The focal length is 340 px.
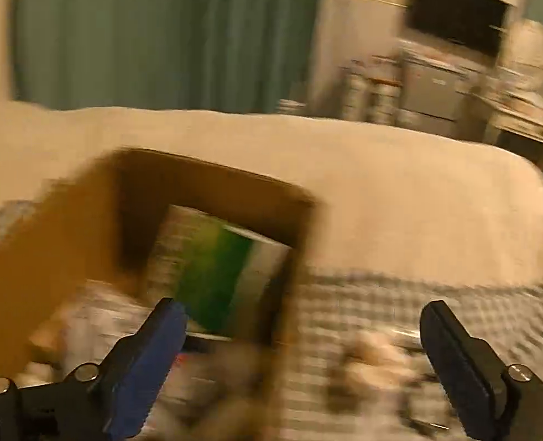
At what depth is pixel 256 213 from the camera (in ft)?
1.03

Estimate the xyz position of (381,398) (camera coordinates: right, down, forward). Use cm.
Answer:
(10.0, 17.0, 27.8)

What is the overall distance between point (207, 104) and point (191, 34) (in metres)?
0.55

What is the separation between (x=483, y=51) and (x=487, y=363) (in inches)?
95.12

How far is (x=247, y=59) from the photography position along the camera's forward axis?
2.15m

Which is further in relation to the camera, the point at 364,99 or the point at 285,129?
the point at 364,99

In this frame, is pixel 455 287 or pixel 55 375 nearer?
pixel 55 375

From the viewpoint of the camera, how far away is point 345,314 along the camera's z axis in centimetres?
35.2

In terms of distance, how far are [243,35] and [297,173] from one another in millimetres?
1963

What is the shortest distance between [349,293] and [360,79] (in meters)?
1.60

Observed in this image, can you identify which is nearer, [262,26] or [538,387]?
[538,387]

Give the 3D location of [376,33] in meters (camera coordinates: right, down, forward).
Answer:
(0.651, -1.197, 1.863)

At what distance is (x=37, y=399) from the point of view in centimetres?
6.2

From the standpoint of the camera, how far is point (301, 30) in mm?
1970

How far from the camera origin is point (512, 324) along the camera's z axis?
1.207 ft

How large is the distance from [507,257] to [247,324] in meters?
0.41

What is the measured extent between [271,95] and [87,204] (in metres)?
2.13

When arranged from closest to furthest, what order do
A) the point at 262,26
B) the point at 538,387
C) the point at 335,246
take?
the point at 538,387, the point at 335,246, the point at 262,26

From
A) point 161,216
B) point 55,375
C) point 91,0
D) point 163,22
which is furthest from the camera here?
point 163,22

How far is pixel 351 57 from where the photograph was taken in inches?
78.35

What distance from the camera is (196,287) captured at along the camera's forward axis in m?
0.30

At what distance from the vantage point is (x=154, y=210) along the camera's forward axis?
13.62 inches

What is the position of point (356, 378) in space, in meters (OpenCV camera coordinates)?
(0.071, 0.137, 0.264)
